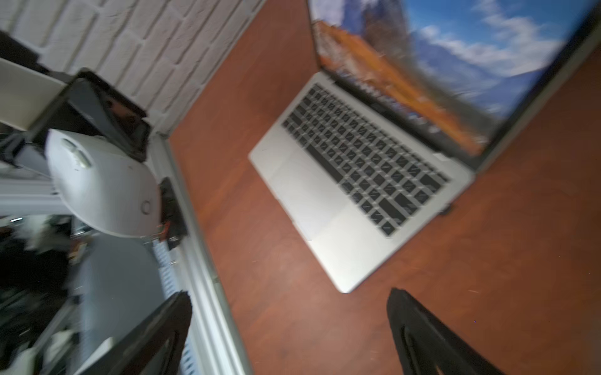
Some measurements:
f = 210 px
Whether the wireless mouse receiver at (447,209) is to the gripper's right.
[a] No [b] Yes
b

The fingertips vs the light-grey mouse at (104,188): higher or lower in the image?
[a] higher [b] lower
b

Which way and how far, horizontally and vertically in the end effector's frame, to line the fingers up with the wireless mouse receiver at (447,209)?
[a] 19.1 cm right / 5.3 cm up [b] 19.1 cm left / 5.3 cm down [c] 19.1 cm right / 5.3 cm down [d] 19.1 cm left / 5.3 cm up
c

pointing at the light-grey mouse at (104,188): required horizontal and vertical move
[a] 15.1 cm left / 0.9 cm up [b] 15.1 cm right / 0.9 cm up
a

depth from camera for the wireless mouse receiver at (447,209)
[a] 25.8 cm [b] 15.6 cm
a

